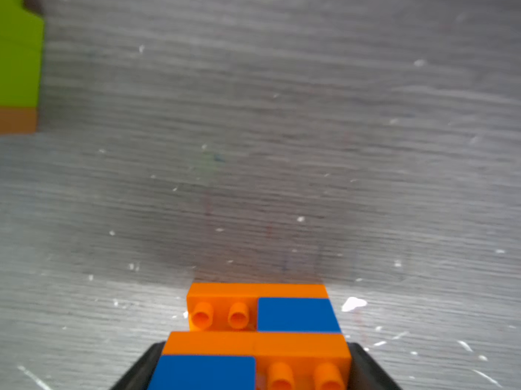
| the orange lego brick near 222,305 offset left or right of the jaws | 0.7 inches to the left |
| vertical TCP jog to the orange lego brick near 222,305 in wrist frame | 0.2 inches up |
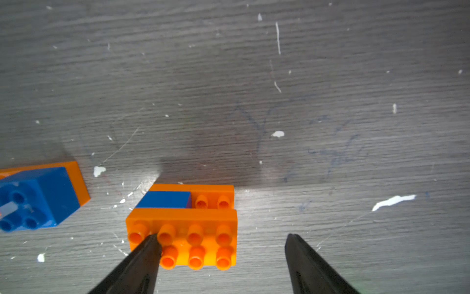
| the orange lego brick near 209,196 offset left or right of the jaws | 0.5 inches to the left |
| vertical TCP jog to the orange plate near 146,221 in wrist frame | 0.7 inches up |
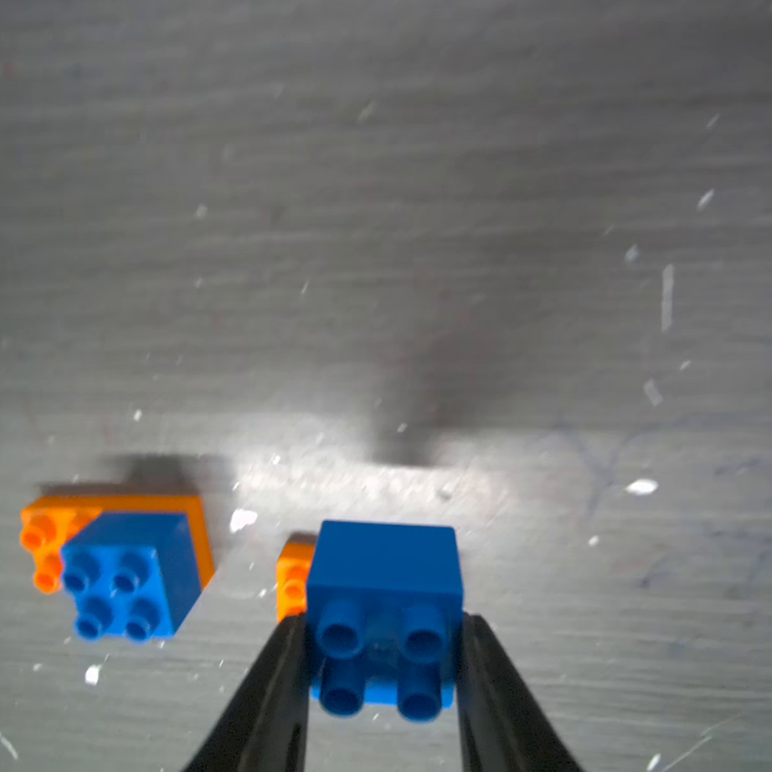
| the blue brick near 132,569 offset left or right of the jaws | 3.2 inches to the left |
